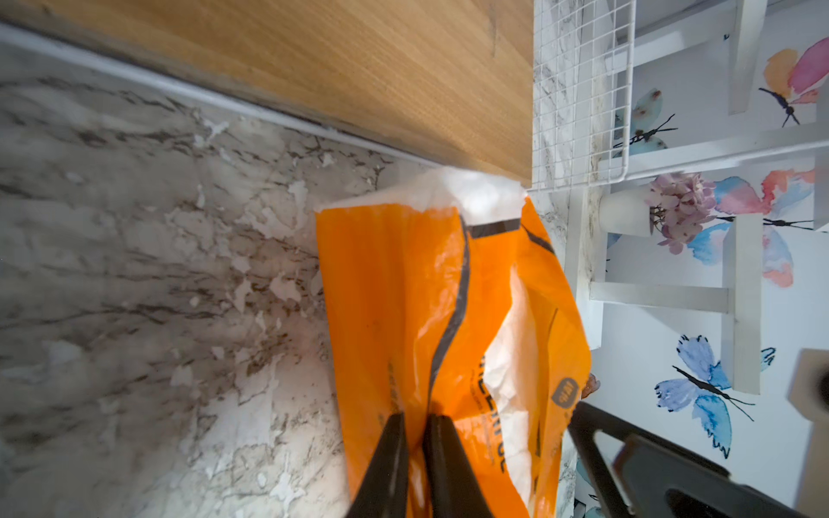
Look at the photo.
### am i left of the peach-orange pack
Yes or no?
yes

